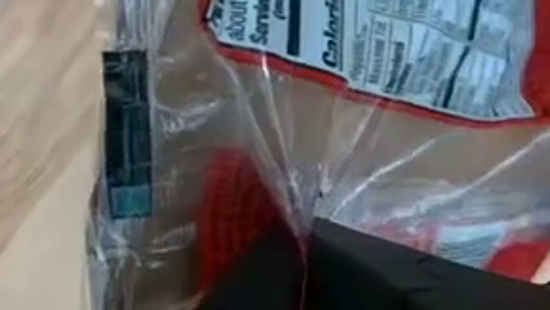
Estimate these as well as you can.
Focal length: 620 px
Pixel <257, 191> is how far from pixel <37, 143> in inches? Number only.

4.9

How much greater is the camera distance to pixel <54, 124> than to pixel <257, 191> in inches? Number only.

3.8

Does pixel <314, 299> lie farther from the camera than pixel <16, 183>? True or false?

False

pixel <37, 143> further than 5 inches from cam
True or false?

True

Compute the norm of the vector from pixel <54, 124> to pixel <314, 250>. Give it in inches. Number only.

5.0

Does the gap between the lens and pixel <314, 250> exceed 2.6 inches? True or false?

True

